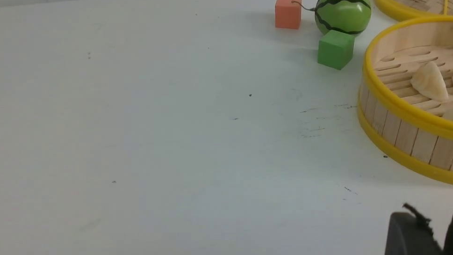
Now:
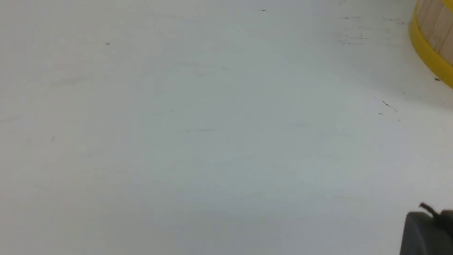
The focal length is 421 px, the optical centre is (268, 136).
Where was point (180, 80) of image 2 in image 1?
[179, 203]
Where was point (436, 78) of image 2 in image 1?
[384, 155]
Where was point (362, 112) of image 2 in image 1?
[329, 201]
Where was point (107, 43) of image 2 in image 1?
[113, 180]
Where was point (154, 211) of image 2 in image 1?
out of view
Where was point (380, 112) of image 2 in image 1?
[344, 198]
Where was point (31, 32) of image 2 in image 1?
[49, 183]
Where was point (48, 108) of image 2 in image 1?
[79, 253]
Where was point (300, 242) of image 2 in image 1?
out of view
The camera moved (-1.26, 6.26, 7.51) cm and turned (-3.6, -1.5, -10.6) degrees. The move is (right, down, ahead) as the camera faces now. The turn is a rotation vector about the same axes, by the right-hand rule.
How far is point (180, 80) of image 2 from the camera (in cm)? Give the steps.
Match in image 1: (179, 203)
Lens distortion: small
Without the rotation = (179, 203) rotated by (3.6, 1.5, 10.6) degrees = (183, 160)
Disparity in y = 160 - 80 = 80 px
Pixels from centre = 160 - 136 = 24 px
Depth = (focal length * move down - pixels from centre * move ahead) / disparity = (421 * 6.26 - 24 * 7.51) / 80 = (2635.46 - 180.24) / 80 = 2455.22 / 80 = 30.7 cm
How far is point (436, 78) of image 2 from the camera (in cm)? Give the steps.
Match in image 1: (384, 155)
Lens distortion: small
Without the rotation = (384, 155) rotated by (3.6, 1.5, 10.6) degrees = (393, 151)
Disparity in y = 151 - 78 = 73 px
Pixels from centre = 151 - 136 = 15 px
Depth = (focal length * move down - pixels from centre * move ahead) / disparity = (421 * 6.26 - 15 * 7.51) / 73 = (2635.46 - 112.65) / 73 = 2522.81 / 73 = 34.6 cm
